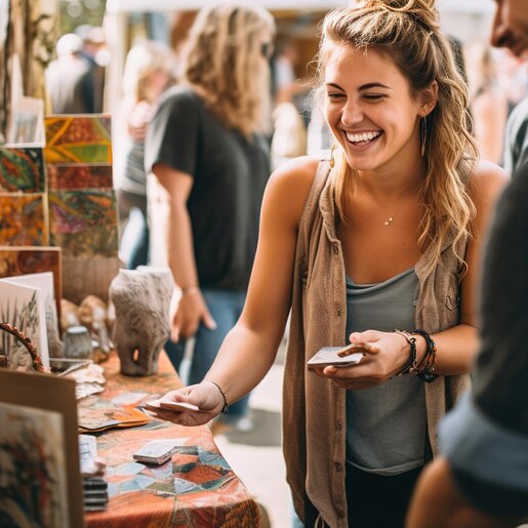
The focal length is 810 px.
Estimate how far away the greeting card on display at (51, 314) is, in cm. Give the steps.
Edge pixels: (41, 272), (52, 357)
Physical span: about 22.3 cm
Span in pixels = sqrt((52 - 41)^2 + (357 - 272)^2) = 86 px
Depth = focal length * physical span / span in pixels = 810 * 22.3 / 86 = 210.0 cm
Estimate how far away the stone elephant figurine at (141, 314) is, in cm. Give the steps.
Edge pixels: (142, 266), (142, 376)
Physical span: about 29.7 cm
Span in pixels = 376 - 266 = 110 px
Depth = focal length * physical span / span in pixels = 810 * 29.7 / 110 = 218.7 cm
